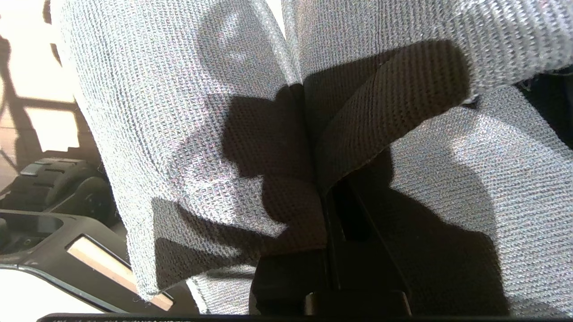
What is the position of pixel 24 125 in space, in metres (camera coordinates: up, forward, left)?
(0.055, 0.440, 0.399)

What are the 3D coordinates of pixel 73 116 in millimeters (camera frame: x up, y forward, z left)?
(68, 432, 319)

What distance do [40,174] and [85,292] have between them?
0.687 ft

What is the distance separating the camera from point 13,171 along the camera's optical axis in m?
0.471

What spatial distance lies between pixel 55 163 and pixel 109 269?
20.5 cm

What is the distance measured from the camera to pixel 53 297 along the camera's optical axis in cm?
24.1

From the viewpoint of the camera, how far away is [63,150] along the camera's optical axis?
0.453 meters

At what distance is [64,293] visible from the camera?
239 millimetres

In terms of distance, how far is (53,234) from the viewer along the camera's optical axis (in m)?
0.269

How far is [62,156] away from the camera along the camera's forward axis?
0.457m

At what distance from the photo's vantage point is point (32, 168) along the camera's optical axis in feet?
1.223

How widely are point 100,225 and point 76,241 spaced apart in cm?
3.3

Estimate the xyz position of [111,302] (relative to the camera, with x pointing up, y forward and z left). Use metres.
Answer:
(-0.126, 0.257, 0.156)

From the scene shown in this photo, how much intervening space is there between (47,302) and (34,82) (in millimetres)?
330

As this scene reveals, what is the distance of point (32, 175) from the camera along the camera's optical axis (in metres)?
0.365

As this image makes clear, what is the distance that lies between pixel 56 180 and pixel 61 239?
0.140 m

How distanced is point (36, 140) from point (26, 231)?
23.2 centimetres

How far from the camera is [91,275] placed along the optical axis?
260 mm
